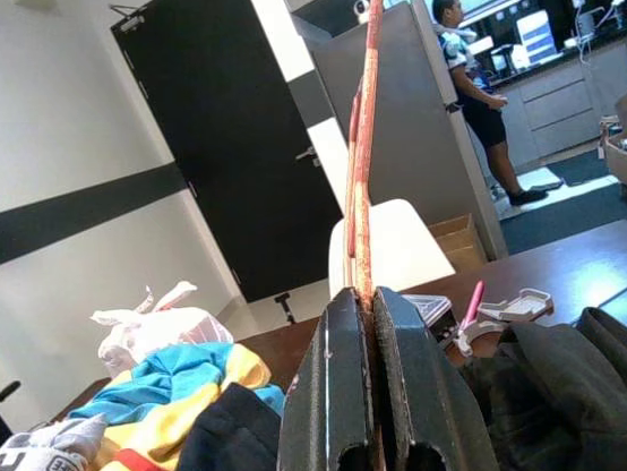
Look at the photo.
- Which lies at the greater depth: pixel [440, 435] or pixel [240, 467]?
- Pixel [240, 467]
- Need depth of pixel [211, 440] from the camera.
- About 0.277 m
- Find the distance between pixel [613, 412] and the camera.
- About 0.196 m
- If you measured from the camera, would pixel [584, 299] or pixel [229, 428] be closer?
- Pixel [229, 428]
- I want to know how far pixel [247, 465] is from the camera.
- About 0.266 m
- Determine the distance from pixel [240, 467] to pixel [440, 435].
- About 0.234 m
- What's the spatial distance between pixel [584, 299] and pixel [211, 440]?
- About 0.421 m
